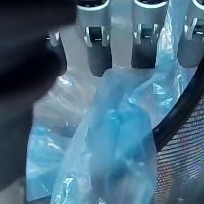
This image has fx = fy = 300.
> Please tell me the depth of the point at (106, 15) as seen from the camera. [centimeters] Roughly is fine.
17 cm
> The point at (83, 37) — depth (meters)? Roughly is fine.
0.19 m
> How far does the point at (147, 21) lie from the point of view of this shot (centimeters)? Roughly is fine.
17 cm
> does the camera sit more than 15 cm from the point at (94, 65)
yes
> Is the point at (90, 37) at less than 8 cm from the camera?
no
